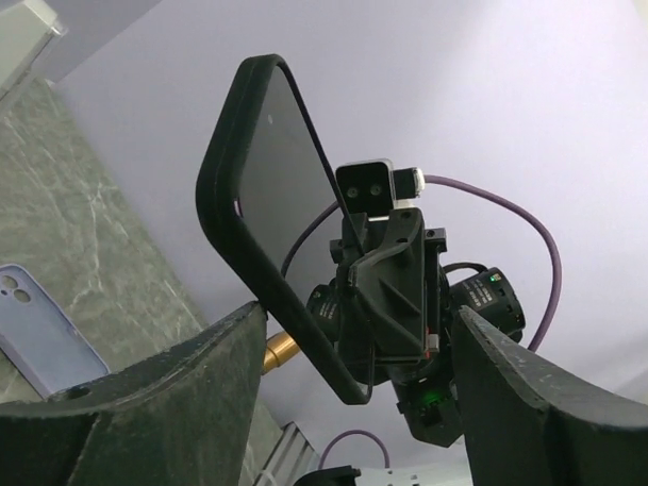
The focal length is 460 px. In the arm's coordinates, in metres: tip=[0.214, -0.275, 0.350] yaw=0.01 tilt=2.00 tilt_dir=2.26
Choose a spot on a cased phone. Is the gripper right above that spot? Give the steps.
Cased phone: pixel (279, 202)
Where the gripper would land: (321, 338)
Gap right in the picture ~ -0.041 m
Gap up in the picture ~ -0.014 m (measured in the arm's xy plane; from this camera angle, the point appears above the landing spot)
Picture right, in the arm's axes = (cos(yaw), sin(yaw)) = (cos(0.01), sin(0.01)) = (1.000, 0.010)
Picture up, in the arm's axes = (-sin(yaw), cos(yaw)) = (-0.010, 1.000)
Move = gap right * picture right + gap up * picture up = -0.041 * (1.000, 0.010) + (-0.014) * (-0.010, 1.000) = (-0.041, -0.014) m
Target = tip + move = (0.214, -0.275) + (-0.041, -0.014) = (0.173, -0.289) m
Length of the move = sqrt((-0.041)**2 + (-0.014)**2) = 0.043 m
Lined up (within 0.02 m)? 0.043 >= 0.02, so no
